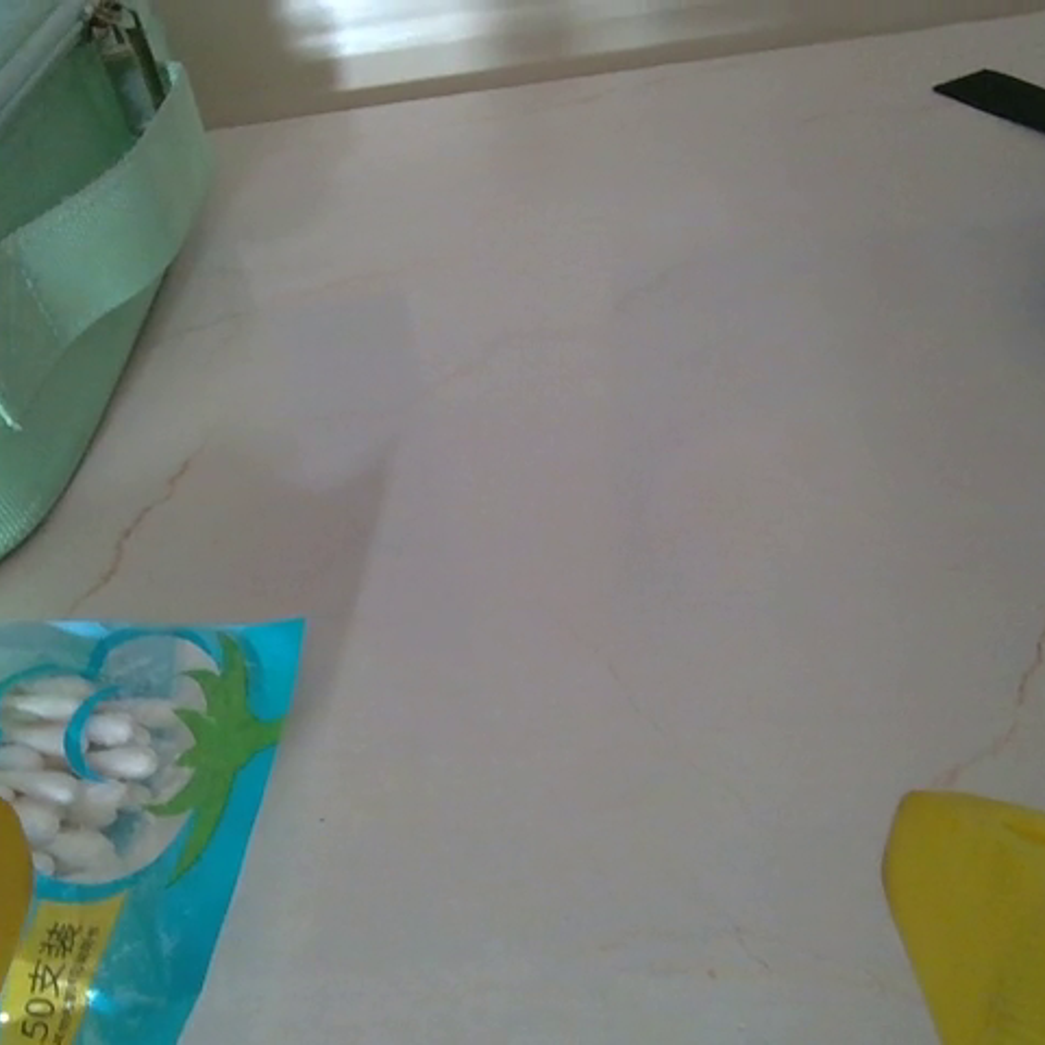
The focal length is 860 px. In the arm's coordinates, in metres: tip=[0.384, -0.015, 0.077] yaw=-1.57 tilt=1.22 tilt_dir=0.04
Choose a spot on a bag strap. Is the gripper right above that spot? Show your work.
Bag strap: pixel (101, 244)
Where the gripper would land: (498, 1004)
Gap right in the image ≈ -0.098 m
Gap up in the image ≈ 0.180 m
Image right, in the arm's axes = (cos(yaw), sin(yaw)) = (cos(-1.57), sin(-1.57)) = (0.001, -1.000)
Image up, in the arm's axes = (-sin(yaw), cos(yaw)) = (1.000, 0.001)
Move = gap right × image right + gap up × image up = -0.098 × (0.001, -1.000) + 0.180 × (1.000, 0.001) = (0.180, 0.098) m
Goal = tip + move = (0.384, -0.015) + (0.180, 0.098) = (0.564, 0.083) m
Distance to move = √(0.180² + 0.098²) = 0.205 m
Lined up (within 0.02 m)? 0.205 ≥ 0.02, so no
